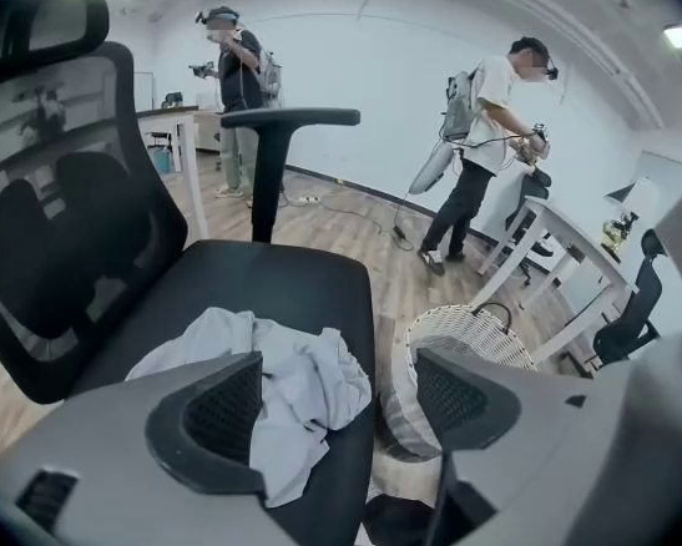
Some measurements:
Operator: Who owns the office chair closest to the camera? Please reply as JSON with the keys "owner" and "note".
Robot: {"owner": null, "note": "The photo can't show who owns the chair."}
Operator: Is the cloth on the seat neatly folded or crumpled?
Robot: Crumpled
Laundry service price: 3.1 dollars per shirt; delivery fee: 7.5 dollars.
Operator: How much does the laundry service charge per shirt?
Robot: 3.1 dollars per shirt
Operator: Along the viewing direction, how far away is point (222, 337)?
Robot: 0.7 ft
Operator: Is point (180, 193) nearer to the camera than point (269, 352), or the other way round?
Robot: Point (269, 352)
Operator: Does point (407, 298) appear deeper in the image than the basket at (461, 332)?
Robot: Yes
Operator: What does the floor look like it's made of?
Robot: It seems to be made of wood or wood-look planks.
